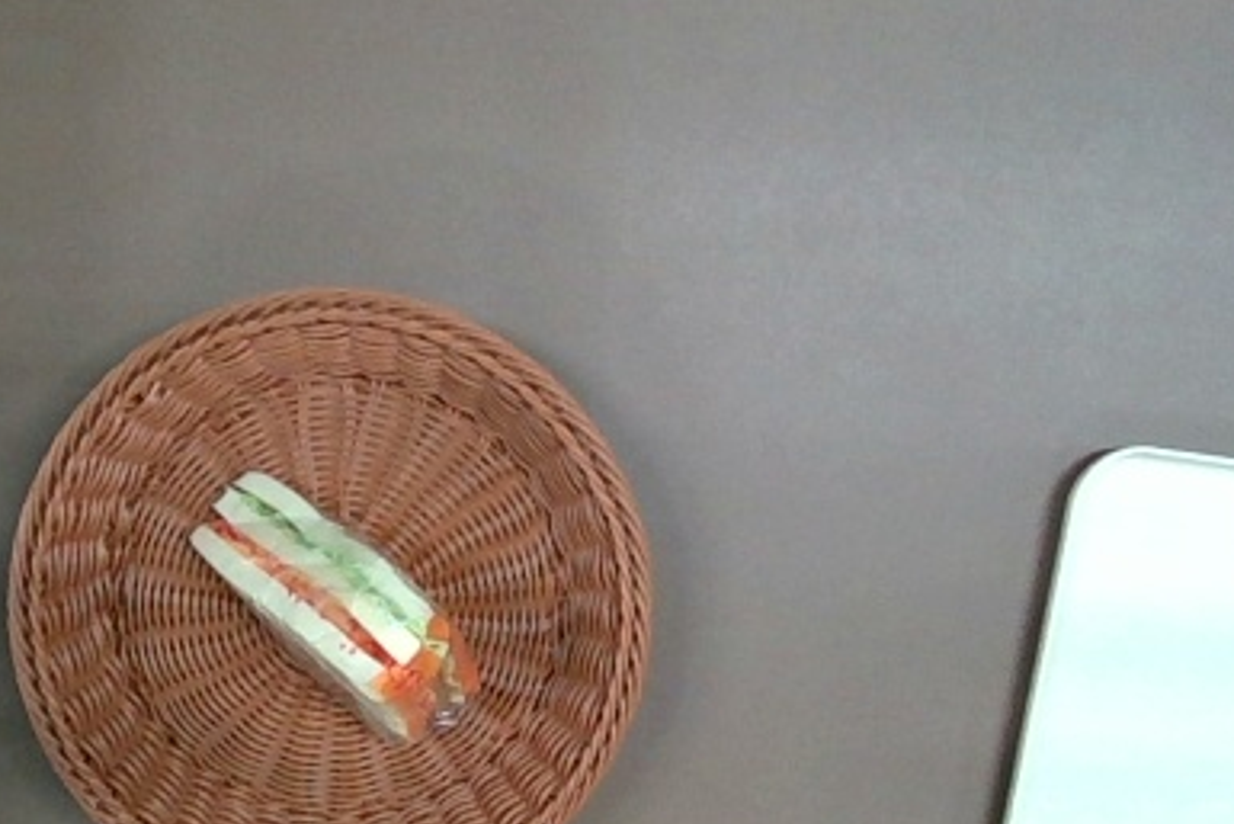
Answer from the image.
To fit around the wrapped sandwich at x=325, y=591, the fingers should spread 54 mm.
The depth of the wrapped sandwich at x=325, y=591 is 524 mm.
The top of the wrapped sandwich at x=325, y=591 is 124 mm above the work surface.
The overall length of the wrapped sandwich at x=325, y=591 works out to 152 mm.
